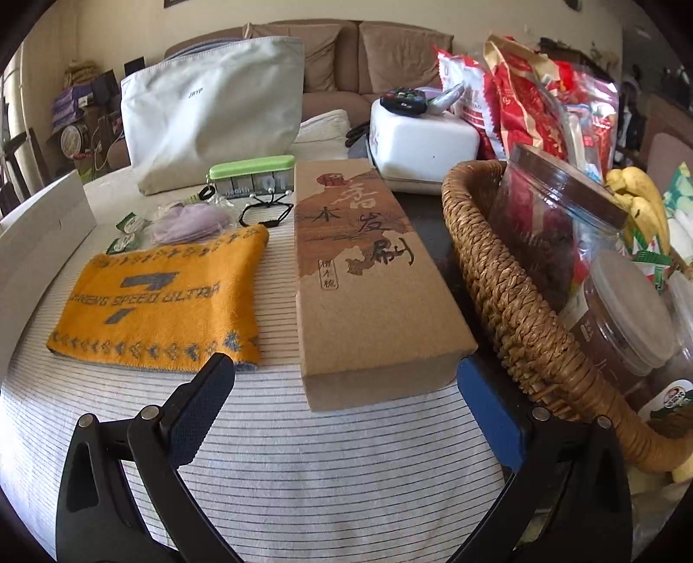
Estimate the distance from the camera to the brown cardboard box. Measure in m.

0.131 metres.

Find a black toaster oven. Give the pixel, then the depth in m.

There isn't a black toaster oven in this view.

